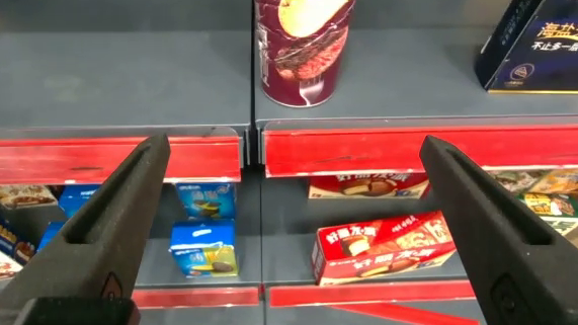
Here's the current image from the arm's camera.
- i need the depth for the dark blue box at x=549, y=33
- ~25.0 centimetres.
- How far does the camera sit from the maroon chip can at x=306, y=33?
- ~22.4 centimetres.
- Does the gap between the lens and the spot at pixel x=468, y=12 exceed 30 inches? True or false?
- False.
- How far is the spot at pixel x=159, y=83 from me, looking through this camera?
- ~29.3 centimetres.
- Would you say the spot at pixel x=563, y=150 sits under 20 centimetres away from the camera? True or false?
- False.
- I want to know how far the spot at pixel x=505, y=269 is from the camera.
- ~8.2 centimetres.
